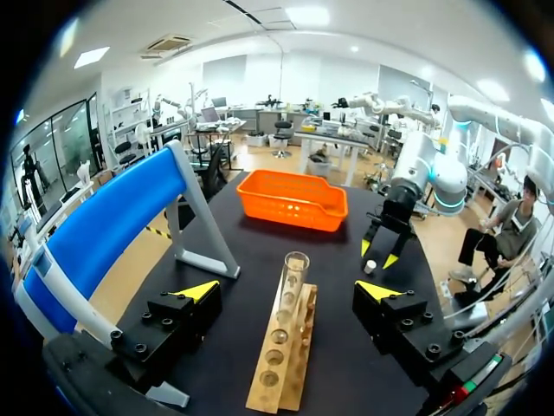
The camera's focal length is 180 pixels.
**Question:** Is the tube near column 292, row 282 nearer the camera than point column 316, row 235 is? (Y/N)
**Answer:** Y

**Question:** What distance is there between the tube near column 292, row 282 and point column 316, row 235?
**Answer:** roughly 227 millimeters

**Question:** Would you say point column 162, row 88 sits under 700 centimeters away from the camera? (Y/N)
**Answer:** Y

